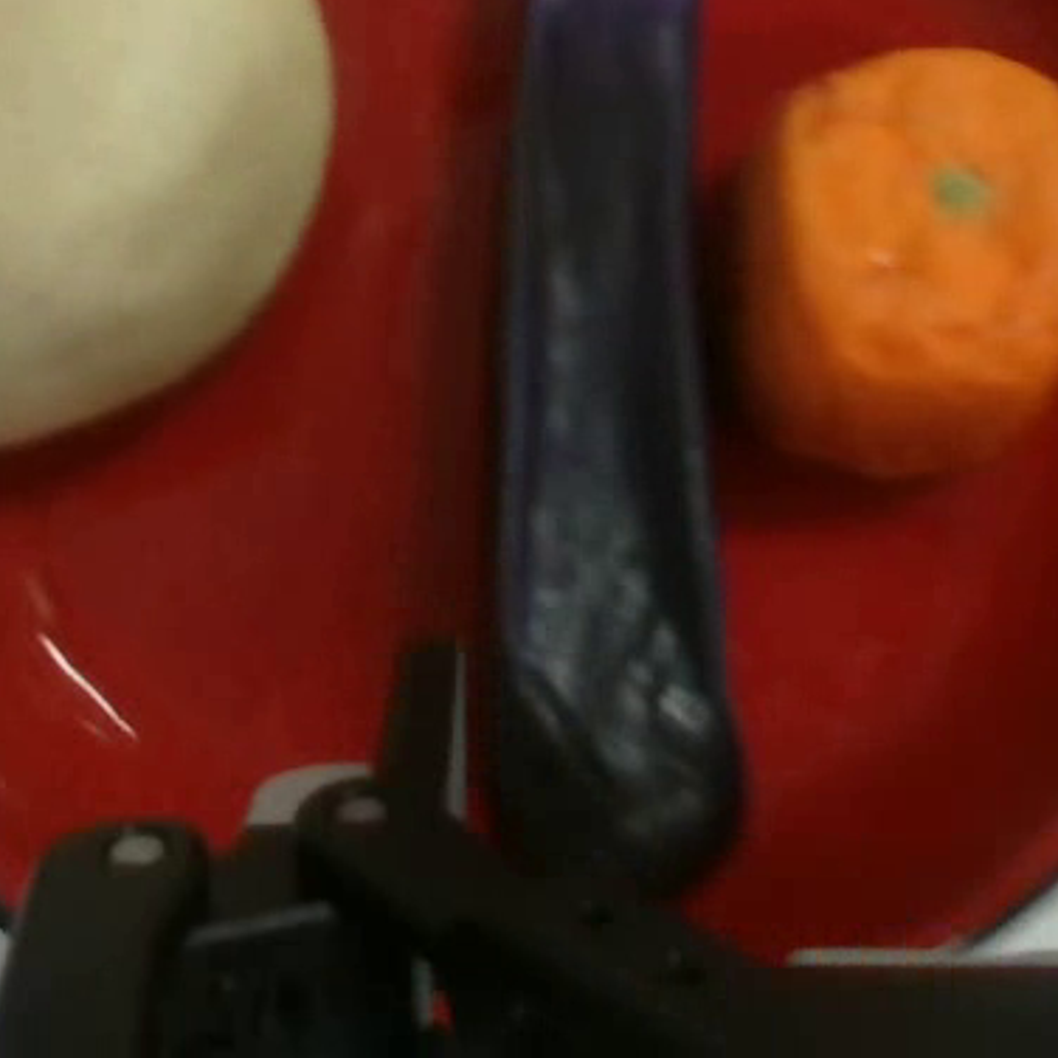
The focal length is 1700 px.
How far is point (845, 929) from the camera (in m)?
0.24
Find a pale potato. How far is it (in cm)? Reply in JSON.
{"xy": [66, 144], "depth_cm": 24.3}
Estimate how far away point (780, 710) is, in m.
0.27
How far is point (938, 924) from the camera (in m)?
0.23
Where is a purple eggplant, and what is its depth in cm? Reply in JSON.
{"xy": [609, 384], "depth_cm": 25.0}
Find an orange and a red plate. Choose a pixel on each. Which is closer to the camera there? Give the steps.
Orange: at (929, 257), depth ≈ 24.2 cm
Red plate: at (206, 665), depth ≈ 28.1 cm
Comparison: 24.2 < 28.1
Closer to the camera: orange
